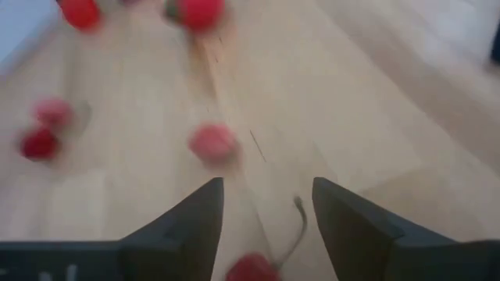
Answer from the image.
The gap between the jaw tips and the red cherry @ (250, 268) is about 45 mm.
